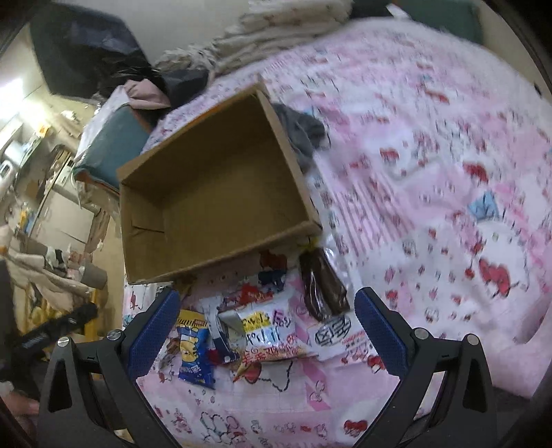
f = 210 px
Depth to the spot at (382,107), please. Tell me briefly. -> From where the picture was taken, the spot at (382,107) is about 29.6cm away.
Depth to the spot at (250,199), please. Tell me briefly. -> From where the picture was taken, the spot at (250,199) is about 31.7cm away.
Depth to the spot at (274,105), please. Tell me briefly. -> From where the picture was taken, the spot at (274,105) is about 33.7cm away.
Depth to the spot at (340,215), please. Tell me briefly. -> From where the picture was taken, the spot at (340,215) is about 27.1cm away.
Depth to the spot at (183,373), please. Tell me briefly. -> From where the picture was taken, the spot at (183,373) is about 23.4cm away.
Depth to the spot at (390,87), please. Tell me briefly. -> From where the picture was taken, the spot at (390,87) is about 30.8cm away.
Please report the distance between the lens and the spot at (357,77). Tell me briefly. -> Along the camera's viewing axis, the spot at (357,77) is 36.3cm out.
